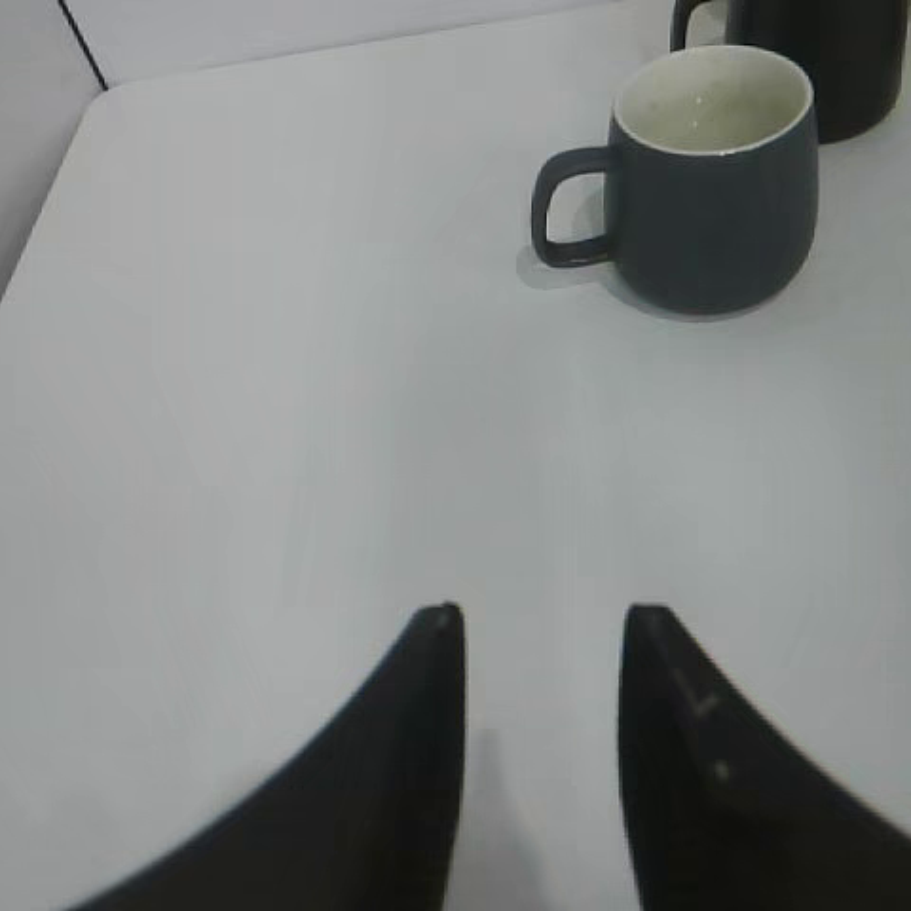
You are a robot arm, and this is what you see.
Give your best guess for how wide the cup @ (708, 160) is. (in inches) 4.4 inches or so.
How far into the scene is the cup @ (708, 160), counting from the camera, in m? About 0.352 meters from the camera.
